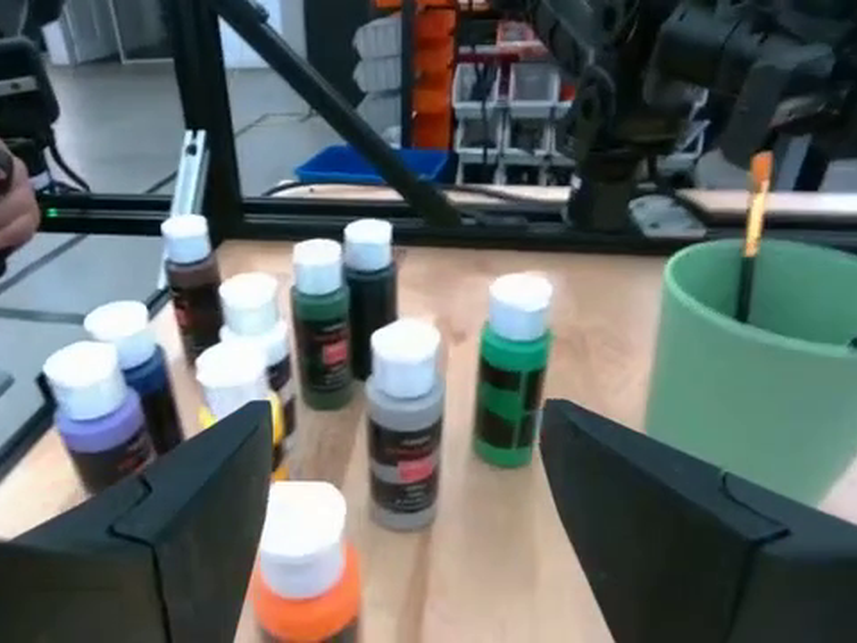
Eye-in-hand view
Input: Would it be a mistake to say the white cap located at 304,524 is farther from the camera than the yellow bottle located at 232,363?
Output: yes
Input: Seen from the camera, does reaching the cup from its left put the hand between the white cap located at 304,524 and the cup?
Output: yes
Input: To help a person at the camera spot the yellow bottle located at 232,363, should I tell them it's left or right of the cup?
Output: left
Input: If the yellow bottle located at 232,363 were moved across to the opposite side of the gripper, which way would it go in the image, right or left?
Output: right
